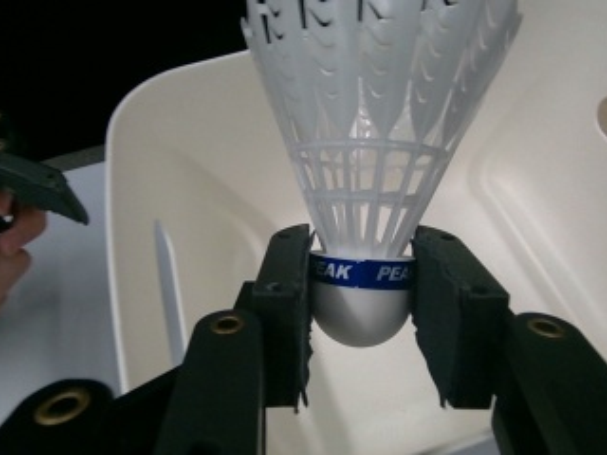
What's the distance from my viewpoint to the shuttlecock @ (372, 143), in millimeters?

76

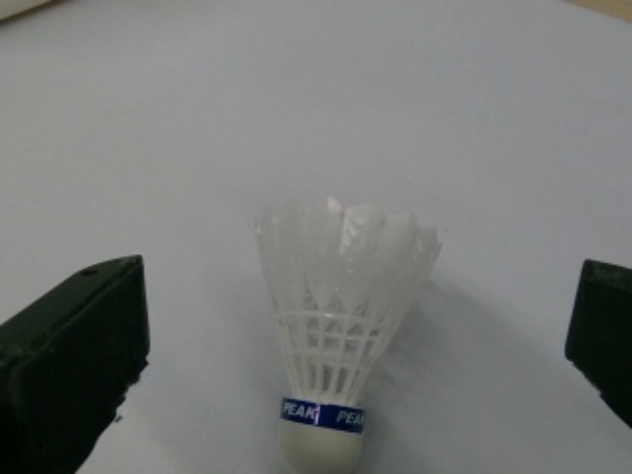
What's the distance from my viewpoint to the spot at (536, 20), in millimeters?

286

